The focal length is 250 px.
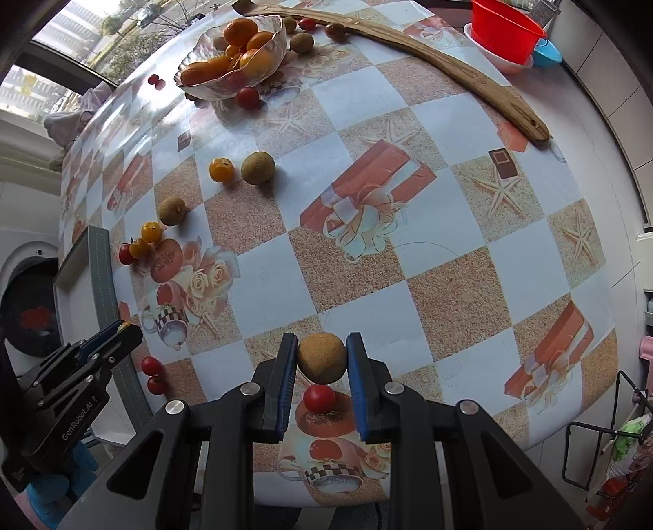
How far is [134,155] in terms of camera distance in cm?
24.2

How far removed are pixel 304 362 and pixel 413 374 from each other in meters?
0.094

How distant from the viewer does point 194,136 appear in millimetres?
214

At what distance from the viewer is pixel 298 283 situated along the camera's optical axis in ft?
0.596

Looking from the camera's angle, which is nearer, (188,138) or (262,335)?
(262,335)

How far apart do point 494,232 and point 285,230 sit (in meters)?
0.157

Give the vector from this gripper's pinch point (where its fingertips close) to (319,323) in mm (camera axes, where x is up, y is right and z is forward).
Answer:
(4, -2, 48)

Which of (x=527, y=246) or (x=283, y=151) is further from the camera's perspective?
(x=283, y=151)

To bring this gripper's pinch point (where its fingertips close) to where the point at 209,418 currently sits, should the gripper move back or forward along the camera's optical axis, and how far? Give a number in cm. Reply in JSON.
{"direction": "back", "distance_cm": 6.5}

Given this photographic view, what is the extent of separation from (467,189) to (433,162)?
32mm

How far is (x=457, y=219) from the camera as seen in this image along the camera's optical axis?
155 mm

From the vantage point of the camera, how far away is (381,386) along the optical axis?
0.077 meters

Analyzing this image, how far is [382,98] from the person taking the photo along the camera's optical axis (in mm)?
168

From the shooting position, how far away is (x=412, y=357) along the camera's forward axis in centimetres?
16.1

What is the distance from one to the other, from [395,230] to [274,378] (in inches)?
5.04

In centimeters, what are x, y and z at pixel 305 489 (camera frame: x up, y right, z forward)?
(-19.1, -1.4, 16.7)

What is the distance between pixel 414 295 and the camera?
0.162 meters

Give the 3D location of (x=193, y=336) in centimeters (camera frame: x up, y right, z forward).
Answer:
(-5.3, -11.6, 20.5)

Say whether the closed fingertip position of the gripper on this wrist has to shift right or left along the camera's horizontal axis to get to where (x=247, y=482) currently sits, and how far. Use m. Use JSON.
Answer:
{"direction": "left", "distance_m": 0.018}

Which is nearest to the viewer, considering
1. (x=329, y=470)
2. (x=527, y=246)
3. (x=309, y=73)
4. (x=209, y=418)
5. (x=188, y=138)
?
(x=209, y=418)

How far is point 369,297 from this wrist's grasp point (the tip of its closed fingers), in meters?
0.057

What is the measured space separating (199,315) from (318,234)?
0.127 metres

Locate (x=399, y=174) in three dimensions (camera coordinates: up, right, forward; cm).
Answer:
(7.6, 5.7, 16.5)

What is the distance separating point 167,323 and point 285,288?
135 mm

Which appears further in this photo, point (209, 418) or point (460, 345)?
point (460, 345)

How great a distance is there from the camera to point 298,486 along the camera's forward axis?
0.553 feet

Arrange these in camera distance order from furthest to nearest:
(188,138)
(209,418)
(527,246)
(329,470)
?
(188,138), (329,470), (527,246), (209,418)
